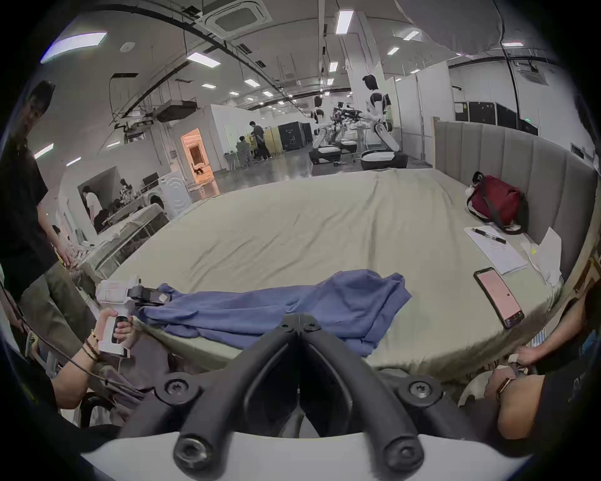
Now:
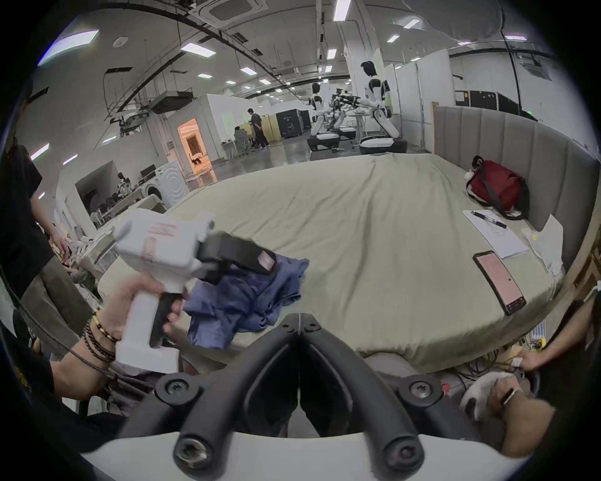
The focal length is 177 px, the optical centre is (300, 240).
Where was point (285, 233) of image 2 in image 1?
[292, 251]
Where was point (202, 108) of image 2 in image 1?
[206, 118]
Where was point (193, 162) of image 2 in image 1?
[196, 171]
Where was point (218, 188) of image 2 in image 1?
[222, 201]
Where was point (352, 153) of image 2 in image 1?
[354, 168]
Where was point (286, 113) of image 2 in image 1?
[288, 126]
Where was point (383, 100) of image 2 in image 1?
[384, 114]
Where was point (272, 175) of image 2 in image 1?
[276, 190]
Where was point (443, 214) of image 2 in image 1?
[445, 232]
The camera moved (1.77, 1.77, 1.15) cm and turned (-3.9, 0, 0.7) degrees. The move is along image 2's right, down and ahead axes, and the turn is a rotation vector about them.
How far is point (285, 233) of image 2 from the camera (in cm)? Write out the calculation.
Same point in image 1: (292, 251)
Lens distortion: small
With the camera's turn undone = (292, 251) rotated by (3.9, 0, -0.7) degrees = (292, 239)
Disparity in x = 292 - 285 = 7 px, too small to triangulate
Depth ≈ 48.5 cm
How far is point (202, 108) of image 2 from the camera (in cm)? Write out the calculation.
Same point in image 1: (206, 118)
Lens distortion: too large to triangulate
Depth ≈ 491.1 cm
